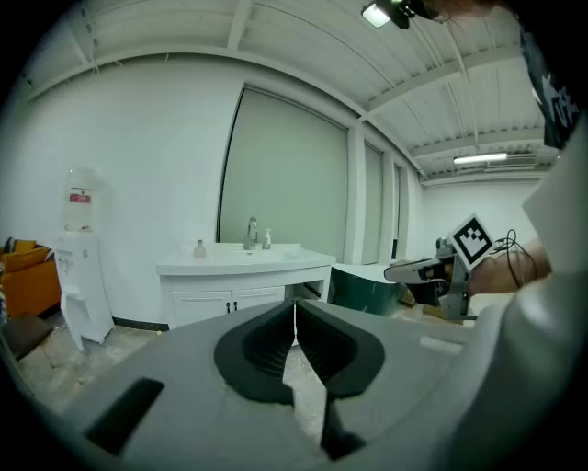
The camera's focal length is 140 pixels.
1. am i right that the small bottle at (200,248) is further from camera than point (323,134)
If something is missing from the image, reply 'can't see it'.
No
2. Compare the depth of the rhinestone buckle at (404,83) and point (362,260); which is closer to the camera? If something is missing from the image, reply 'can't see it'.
can't see it
